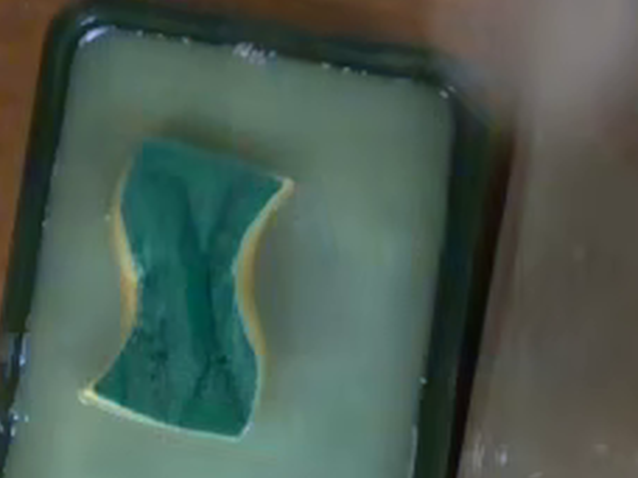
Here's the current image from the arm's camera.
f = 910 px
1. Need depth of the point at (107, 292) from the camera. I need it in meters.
0.40 meters
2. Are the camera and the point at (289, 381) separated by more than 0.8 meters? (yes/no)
no
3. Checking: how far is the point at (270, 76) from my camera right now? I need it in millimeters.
415 millimeters
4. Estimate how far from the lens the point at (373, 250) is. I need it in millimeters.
416 millimeters
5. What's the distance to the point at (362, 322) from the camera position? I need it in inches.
16 inches
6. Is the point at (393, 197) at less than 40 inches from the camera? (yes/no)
yes
